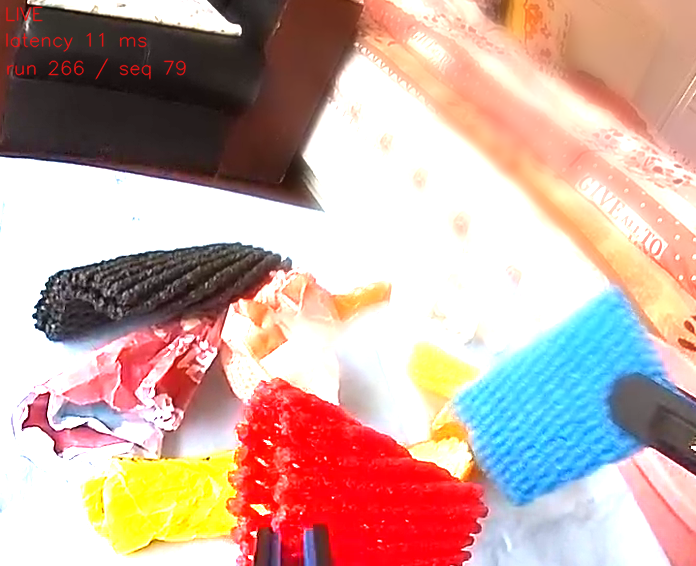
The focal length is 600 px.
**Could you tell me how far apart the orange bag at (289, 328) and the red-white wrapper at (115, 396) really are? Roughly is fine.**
Approximately 7 centimeters.

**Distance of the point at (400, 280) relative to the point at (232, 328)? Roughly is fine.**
Approximately 17 centimeters.

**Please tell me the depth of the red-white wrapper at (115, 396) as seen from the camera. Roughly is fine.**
Approximately 20 centimeters.

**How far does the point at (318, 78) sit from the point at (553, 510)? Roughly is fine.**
Approximately 129 centimeters.

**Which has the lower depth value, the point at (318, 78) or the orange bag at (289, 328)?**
The orange bag at (289, 328).

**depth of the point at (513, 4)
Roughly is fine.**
Approximately 200 centimeters.

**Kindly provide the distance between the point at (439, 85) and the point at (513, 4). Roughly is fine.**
Approximately 113 centimeters.

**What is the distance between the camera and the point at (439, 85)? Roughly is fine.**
Approximately 118 centimeters.

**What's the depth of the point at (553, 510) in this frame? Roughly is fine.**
Approximately 29 centimeters.

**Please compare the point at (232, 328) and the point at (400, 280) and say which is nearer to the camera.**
The point at (232, 328).

